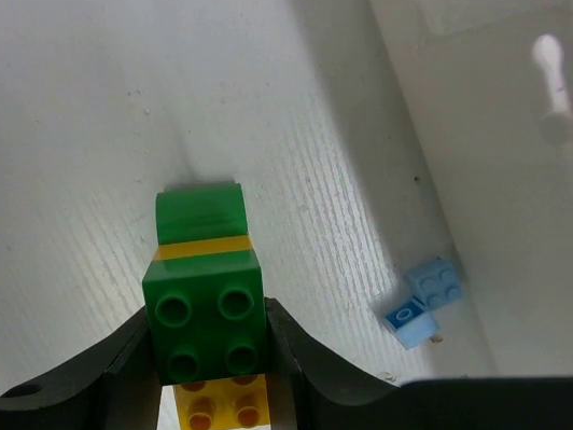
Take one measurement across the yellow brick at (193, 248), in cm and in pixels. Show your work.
Actual span ≈ 3.1 cm
Opposite edges: (156, 253), (250, 241)
Span in the image = √((250 − 156)² + (253 − 241)²) = 95 px
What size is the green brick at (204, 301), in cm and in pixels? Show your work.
Actual span ≈ 3.5 cm
Opposite edges: (199, 257), (213, 379)
Span in the image = √((213 − 199)² + (379 − 257)²) = 123 px
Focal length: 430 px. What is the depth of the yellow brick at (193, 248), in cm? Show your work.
Depth = focal length × actual span ÷ span in the image = 430 × 3.1 ÷ 95 = 14.0 cm
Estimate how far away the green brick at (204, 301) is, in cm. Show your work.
Depth = focal length × actual span ÷ span in the image = 430 × 3.5 ÷ 123 = 12.2 cm
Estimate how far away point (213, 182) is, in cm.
16.4
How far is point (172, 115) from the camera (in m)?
0.158
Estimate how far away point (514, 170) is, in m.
0.107
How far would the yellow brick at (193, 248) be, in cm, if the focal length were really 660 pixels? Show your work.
Depth = focal length × actual span ÷ span in the image = 660 × 3.1 ÷ 95 = 21.5 cm
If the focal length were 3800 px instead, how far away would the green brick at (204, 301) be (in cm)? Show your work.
Depth = focal length × actual span ÷ span in the image = 3800 × 3.5 ÷ 123 = 108.1 cm
